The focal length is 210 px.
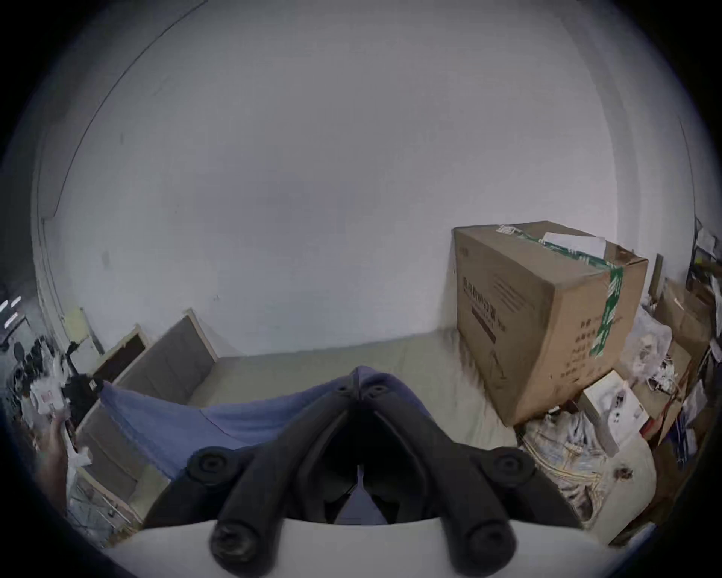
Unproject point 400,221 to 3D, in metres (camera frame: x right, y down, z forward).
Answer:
(0.163, -0.282, 0.845)

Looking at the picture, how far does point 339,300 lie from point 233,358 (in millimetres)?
831

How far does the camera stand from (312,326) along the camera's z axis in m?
1.071

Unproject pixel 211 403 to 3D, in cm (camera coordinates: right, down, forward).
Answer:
(-75.7, 58.2, 81.0)

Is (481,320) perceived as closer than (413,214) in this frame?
Yes

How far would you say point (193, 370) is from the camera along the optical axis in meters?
0.950

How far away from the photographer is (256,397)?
2.748ft

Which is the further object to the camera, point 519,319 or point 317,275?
point 317,275

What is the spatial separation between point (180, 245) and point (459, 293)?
1.527m

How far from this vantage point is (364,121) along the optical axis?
68.0 cm

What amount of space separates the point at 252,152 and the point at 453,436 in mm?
1330

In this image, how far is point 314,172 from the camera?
0.779 metres

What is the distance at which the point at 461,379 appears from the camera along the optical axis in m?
0.724

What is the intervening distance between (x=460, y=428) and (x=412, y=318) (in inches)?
22.57

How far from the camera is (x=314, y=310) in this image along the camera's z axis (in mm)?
1034

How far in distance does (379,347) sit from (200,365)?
1.086m

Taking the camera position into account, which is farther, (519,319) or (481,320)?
(481,320)

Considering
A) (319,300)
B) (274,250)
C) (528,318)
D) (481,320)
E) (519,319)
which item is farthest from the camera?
(319,300)

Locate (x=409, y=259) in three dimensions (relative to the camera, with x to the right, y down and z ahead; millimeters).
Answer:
(212, -130, 909)

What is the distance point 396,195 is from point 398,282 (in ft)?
1.246

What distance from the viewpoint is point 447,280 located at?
0.937 meters

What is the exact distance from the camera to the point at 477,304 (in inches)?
29.30

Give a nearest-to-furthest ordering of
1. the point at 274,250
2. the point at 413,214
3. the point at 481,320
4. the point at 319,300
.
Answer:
the point at 481,320
the point at 413,214
the point at 274,250
the point at 319,300
